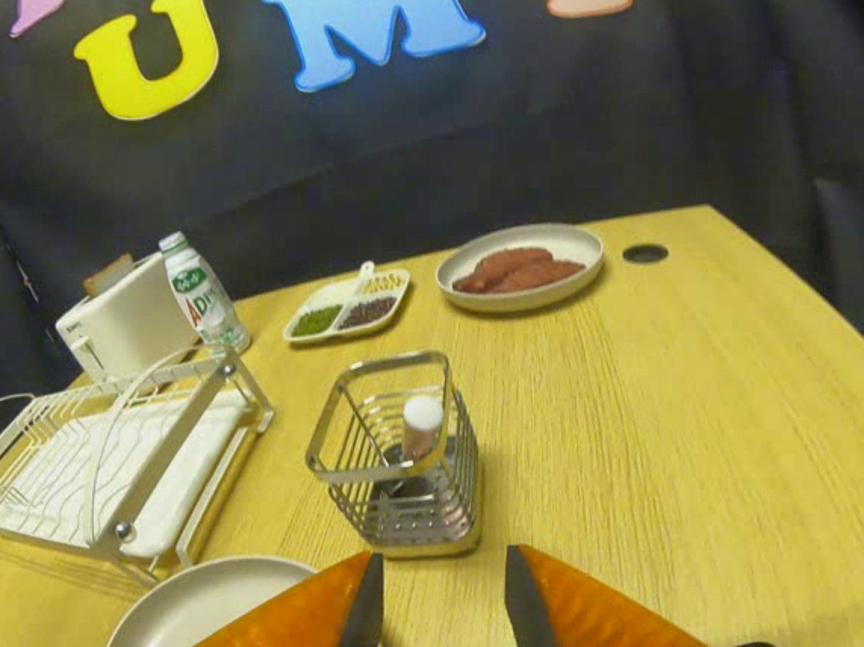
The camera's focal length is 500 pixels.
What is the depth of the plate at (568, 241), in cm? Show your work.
Real span ≈ 20.4 cm
Edges: (441, 288), (603, 248)
Span in the image = √((603 - 441)² + (288 - 248)²) = 167 px
Distance from the camera = focal length · real span / span in the image = 500 · 20.4 / 167 = 61.1 cm
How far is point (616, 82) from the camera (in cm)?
67.1
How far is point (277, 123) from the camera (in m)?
0.736
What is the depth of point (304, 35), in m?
0.643
